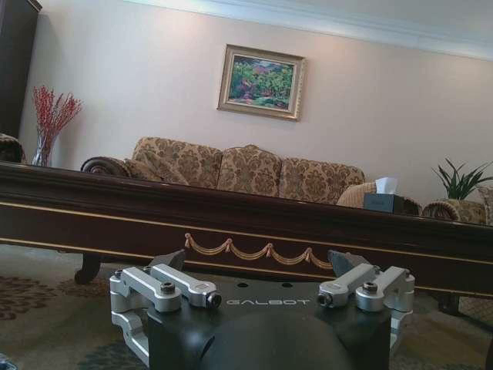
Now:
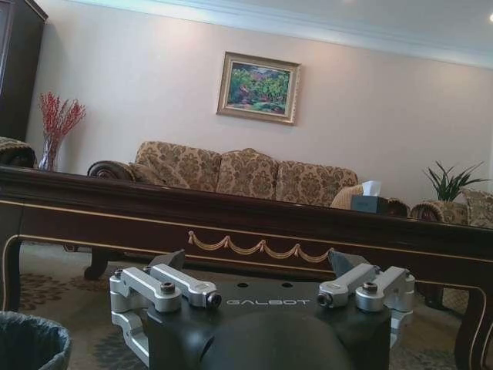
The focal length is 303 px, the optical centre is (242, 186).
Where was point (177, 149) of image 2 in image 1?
[176, 145]
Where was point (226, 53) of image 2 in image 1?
[228, 46]
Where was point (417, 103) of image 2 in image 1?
[425, 98]
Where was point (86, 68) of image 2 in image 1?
[82, 61]
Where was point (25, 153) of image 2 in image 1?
[10, 147]
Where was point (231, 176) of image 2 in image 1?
[232, 173]
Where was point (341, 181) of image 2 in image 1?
[347, 179]
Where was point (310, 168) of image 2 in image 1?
[314, 165]
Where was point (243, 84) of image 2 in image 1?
[245, 78]
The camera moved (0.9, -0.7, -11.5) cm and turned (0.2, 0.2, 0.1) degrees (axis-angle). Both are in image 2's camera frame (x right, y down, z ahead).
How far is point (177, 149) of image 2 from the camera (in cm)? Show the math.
Same point in image 1: (176, 145)
Lens distortion: small
With the camera's turn undone = (176, 145) rotated by (-0.2, -0.2, -0.1) degrees = (175, 146)
Shift in y = 146 - 149 = -3 px, too small to triangulate
Depth: about 274.5 cm
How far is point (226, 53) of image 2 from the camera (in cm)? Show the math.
Same point in image 1: (228, 46)
Lens distortion: small
With the camera's turn undone = (228, 46) rotated by (-0.2, -0.2, -0.1) degrees = (227, 47)
Shift in y = 47 - 53 = -6 px, too small to triangulate
Depth: about 309.0 cm
